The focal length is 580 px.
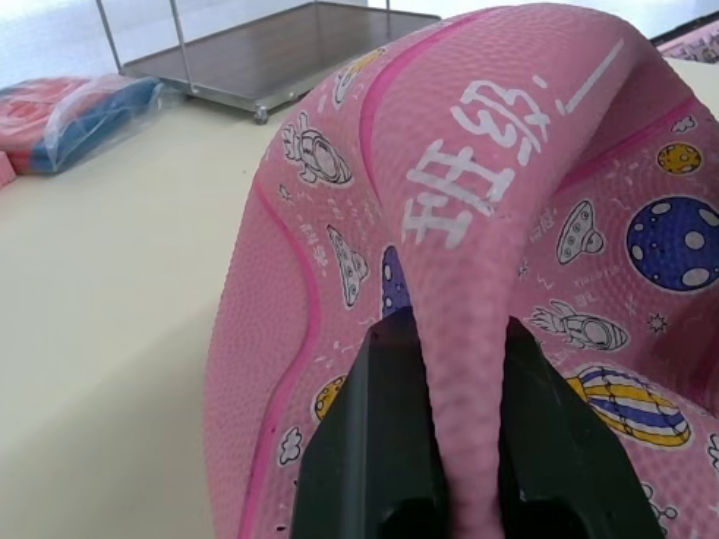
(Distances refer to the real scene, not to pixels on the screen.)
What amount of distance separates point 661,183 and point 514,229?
0.098 metres

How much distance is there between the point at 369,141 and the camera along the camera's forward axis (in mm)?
89

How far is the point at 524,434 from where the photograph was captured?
0.060m

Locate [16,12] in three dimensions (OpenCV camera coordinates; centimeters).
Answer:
(-30.1, -22.6, 50.9)

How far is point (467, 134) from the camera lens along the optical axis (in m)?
0.073

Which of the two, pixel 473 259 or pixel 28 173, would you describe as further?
pixel 28 173

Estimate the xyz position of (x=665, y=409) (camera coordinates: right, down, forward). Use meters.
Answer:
(0.050, 0.023, 0.091)

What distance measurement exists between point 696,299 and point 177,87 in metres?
0.498

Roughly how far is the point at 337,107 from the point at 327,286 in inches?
1.69

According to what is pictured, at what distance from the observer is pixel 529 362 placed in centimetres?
6.9

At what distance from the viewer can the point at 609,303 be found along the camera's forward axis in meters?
0.140

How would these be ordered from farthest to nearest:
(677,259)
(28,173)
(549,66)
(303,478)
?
(28,173)
(677,259)
(549,66)
(303,478)

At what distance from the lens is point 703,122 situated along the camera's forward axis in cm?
14.4

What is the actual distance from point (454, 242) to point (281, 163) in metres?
0.075

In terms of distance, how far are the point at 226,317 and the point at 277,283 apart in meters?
0.018

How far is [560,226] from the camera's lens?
147 mm

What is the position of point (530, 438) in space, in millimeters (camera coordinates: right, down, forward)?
(18, 18, 60)

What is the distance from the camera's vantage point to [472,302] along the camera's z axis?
6.2 cm

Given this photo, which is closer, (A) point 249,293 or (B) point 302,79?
(A) point 249,293

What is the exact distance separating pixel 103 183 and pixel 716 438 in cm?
41.6

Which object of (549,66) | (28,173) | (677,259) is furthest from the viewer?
(28,173)

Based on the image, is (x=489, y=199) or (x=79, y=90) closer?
(x=489, y=199)

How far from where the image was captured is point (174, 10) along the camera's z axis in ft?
1.765
